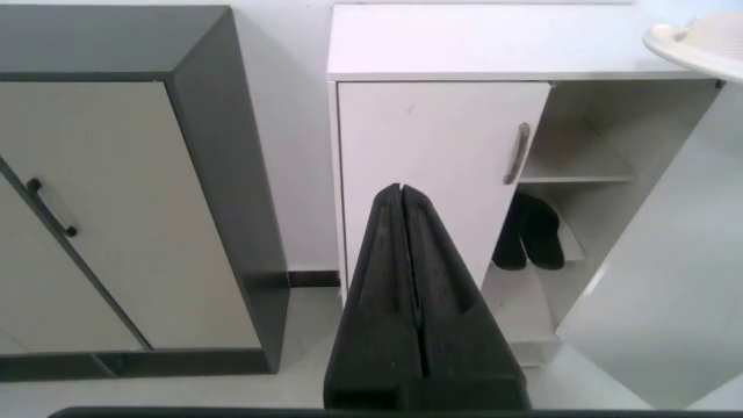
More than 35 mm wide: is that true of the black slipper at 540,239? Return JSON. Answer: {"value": true}
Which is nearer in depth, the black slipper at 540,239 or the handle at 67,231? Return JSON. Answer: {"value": "handle"}
